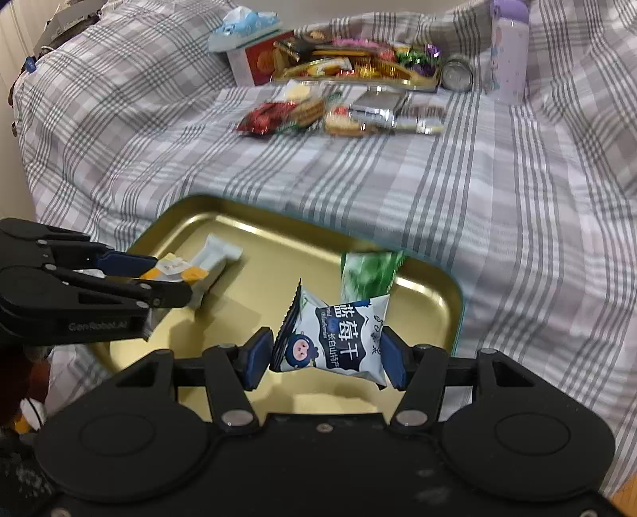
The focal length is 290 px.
Compute the depth of the spot at (286, 173) in camera coordinates. Roughly is fine. Answer: 306 millimetres from the camera.
Need the camera-distance difference: the spot at (278, 100) minus the spot at (353, 355). Roughly is fine. Answer: by 284 millimetres
So how far is the spot at (331, 182) from the spot at (353, 355)? Roughly is fine. Answer: ~199 millimetres
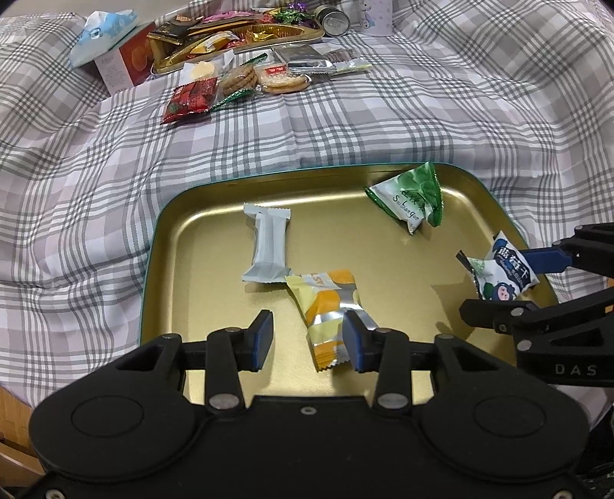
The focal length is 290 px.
Compute the depth of the spot at (248, 22) in camera coordinates. Roughly is fine. Answer: 370 millimetres from the camera.
Need the camera-distance difference: the spot at (491, 47) minus the spot at (151, 322). Roughly is fine. Answer: by 110 millimetres
So how far is the spot at (172, 160) from the spot at (73, 220)? Roughly is fine. Answer: ~136 millimetres
